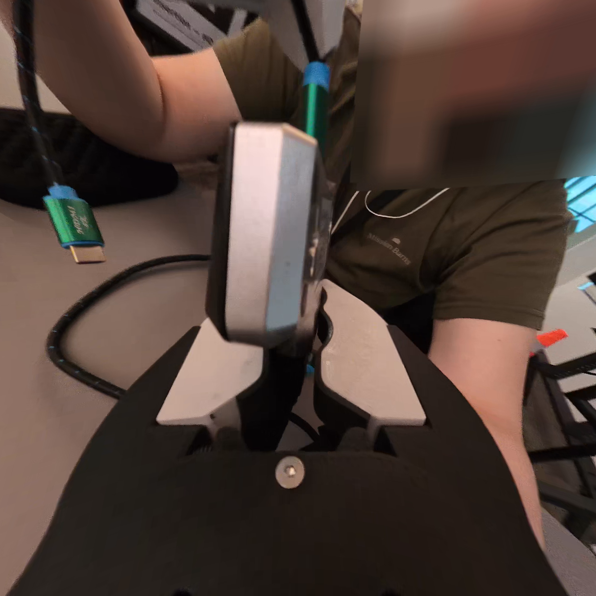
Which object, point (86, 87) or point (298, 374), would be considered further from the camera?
point (86, 87)

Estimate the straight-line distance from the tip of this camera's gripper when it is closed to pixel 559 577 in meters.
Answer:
0.465

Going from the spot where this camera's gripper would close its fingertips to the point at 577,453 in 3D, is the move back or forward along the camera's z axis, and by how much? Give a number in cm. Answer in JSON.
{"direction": "forward", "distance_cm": 39.9}

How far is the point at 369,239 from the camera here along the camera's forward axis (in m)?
0.357

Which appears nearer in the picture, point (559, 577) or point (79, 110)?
point (79, 110)

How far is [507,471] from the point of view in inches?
2.11

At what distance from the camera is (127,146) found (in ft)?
0.925

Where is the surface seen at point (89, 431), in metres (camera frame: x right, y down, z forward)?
(-0.131, 0.084, 0.157)

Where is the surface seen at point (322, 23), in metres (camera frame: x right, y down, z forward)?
(0.008, -0.087, 0.079)

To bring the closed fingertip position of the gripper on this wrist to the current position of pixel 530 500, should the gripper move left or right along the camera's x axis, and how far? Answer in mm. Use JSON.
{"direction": "right", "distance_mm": 176}

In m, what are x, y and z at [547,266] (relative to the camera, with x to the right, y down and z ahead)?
(0.257, -0.033, 0.258)

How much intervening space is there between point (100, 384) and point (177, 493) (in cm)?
15.6

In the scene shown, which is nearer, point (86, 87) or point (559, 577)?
point (86, 87)

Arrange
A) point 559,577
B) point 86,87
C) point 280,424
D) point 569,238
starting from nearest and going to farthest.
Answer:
point 280,424 → point 86,87 → point 559,577 → point 569,238

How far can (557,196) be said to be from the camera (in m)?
0.264

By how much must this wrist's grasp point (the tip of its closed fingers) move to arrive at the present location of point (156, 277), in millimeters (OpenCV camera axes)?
(-137, -11, 99)

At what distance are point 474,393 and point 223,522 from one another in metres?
0.280

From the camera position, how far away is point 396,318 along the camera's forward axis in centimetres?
49.8

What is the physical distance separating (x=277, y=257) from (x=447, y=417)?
0.192 feet

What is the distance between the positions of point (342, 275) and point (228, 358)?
1.096 feet

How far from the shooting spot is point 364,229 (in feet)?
1.173

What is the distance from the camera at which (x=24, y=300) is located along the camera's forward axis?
0.178m

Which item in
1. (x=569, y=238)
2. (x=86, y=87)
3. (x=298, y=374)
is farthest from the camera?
(x=569, y=238)

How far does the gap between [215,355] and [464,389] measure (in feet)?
0.877

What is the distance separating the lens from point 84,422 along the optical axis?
0.519 feet

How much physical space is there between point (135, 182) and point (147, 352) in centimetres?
19.9

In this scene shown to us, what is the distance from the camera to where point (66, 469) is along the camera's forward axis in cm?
14.3
